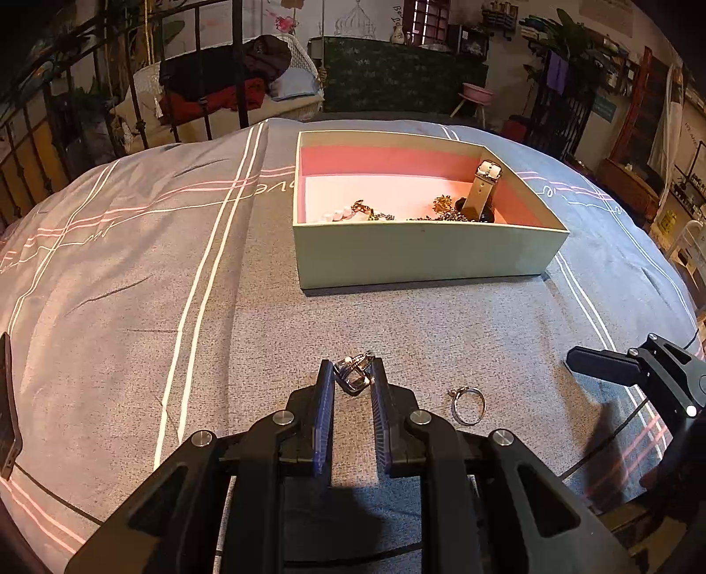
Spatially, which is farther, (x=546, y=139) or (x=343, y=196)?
(x=546, y=139)

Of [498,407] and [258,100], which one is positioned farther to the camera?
[258,100]

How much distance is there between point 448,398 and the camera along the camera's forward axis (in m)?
0.123

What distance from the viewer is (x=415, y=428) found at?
0.072m

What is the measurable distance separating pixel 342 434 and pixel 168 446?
0.090m

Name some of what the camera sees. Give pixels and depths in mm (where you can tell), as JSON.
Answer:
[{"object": "bedspread", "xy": [132, 265], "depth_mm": 180}, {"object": "silver ring", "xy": [353, 375]}]

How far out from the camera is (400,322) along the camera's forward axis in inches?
5.95

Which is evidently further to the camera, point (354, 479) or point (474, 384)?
point (474, 384)

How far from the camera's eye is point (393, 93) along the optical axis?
196.5 cm

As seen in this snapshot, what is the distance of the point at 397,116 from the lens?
2011 mm

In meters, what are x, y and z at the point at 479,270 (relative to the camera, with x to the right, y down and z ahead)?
(0.087, -0.019, 0.172)

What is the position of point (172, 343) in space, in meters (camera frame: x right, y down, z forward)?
(-0.112, 0.029, 0.140)

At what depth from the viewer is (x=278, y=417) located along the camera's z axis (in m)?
0.078

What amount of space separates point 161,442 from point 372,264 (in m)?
0.153

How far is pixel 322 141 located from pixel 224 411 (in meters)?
0.231

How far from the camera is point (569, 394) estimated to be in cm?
12.1

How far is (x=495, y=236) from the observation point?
14.8cm

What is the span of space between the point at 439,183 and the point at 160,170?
382mm
